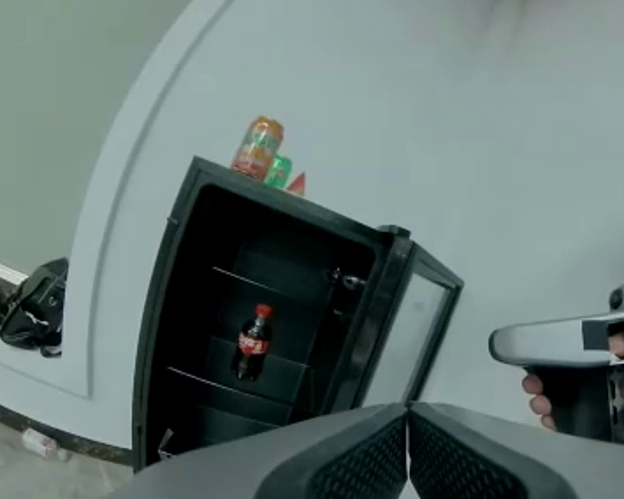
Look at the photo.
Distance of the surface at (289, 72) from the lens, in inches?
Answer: Maybe 31.7 in.
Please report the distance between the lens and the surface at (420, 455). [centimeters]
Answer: The camera is 8.1 cm from the surface at (420, 455).
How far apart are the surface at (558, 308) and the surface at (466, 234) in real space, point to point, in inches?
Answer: They're about 15.4 in apart.
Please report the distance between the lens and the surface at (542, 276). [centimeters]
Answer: Around 46.5 cm.
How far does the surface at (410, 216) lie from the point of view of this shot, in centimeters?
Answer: It's roughly 91.0 cm from the lens.
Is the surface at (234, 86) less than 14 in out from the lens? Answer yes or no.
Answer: No
